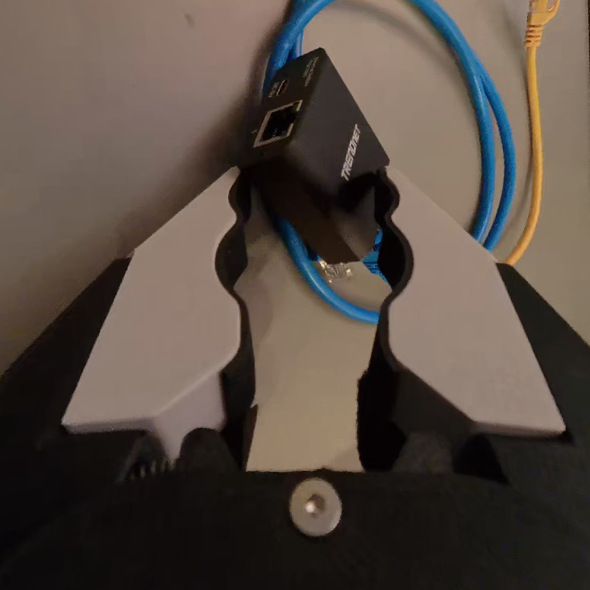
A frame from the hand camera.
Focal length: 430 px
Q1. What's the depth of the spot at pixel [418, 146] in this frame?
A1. about 7.8 inches

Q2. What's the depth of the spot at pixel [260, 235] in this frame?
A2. about 6.4 inches

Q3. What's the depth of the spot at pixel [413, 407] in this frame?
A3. about 2.9 inches

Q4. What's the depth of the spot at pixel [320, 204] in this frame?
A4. about 4.9 inches

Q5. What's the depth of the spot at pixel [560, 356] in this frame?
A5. about 2.9 inches

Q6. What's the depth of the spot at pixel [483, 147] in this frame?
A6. about 8.8 inches

